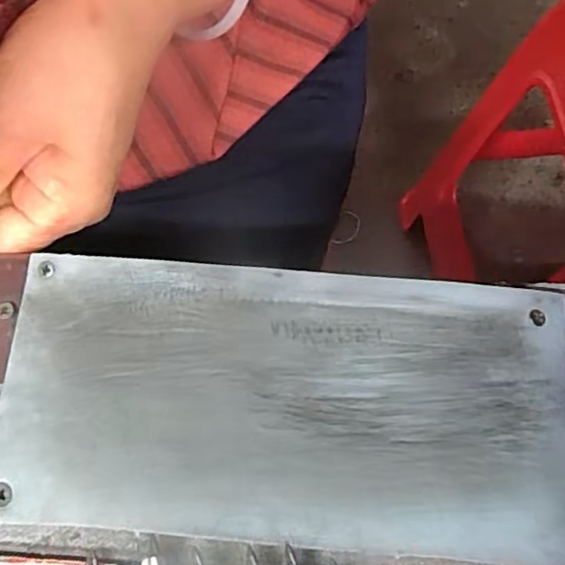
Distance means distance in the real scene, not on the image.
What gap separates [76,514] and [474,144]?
59.8cm

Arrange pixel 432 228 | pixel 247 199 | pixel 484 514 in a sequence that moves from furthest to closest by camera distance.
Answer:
pixel 432 228 → pixel 247 199 → pixel 484 514

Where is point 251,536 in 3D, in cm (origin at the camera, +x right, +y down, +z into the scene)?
(-1.0, 8.2, 20.0)

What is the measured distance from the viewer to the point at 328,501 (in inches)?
7.99

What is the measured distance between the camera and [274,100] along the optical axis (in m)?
0.349

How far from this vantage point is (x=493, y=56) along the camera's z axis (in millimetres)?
1001

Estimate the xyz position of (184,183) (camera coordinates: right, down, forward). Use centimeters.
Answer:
(-5.6, -5.7, 35.0)

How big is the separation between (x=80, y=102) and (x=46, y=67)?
1.6 cm

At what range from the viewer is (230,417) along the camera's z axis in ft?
0.695

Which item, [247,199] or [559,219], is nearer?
[247,199]

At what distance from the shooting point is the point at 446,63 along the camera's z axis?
1025 millimetres

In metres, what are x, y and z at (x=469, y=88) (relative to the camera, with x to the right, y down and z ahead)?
(0.302, -0.313, 1.000)

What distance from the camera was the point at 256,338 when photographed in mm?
221

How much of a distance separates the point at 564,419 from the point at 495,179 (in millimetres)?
807

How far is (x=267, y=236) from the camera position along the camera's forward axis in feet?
1.203

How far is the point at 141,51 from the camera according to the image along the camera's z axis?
0.223 m

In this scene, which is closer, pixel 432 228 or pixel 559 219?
pixel 432 228

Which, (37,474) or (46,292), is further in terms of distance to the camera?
(46,292)

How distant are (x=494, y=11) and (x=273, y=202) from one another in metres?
0.876

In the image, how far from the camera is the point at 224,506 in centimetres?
20.3

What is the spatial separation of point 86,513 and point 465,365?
138 millimetres

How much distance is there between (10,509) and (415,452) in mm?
137

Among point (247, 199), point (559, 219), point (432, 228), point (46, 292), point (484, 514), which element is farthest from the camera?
point (559, 219)
